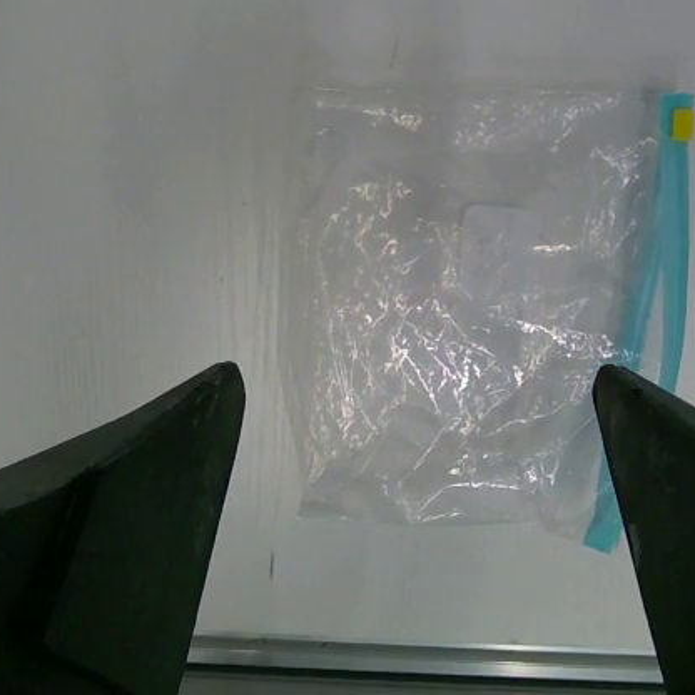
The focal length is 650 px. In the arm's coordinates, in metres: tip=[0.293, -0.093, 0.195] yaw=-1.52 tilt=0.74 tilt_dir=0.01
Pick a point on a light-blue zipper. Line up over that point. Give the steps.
Light-blue zipper: at (665, 264)
Going straight down, the gripper lands at: (413, 291)
Gap right in the image: about 0.129 m
Gap up in the image: about 0.015 m
Image right, in the arm's axes = (cos(yaw), sin(yaw)) = (cos(-1.52), sin(-1.52)) = (0.051, -0.999)
Image up, in the arm's axes = (-sin(yaw), cos(yaw)) = (0.999, 0.051)
Move = gap right * image right + gap up * image up = 0.129 * (0.051, -0.999) + 0.015 * (0.999, 0.051) = (0.022, -0.128) m
New position = tip + move = (0.293, -0.093) + (0.022, -0.128) = (0.315, -0.221) m
Length of the move = sqrt(0.022^2 + (-0.128)^2) = 0.130 m
Already lined up (within 0.02 m)? 0.130 >= 0.02, so no
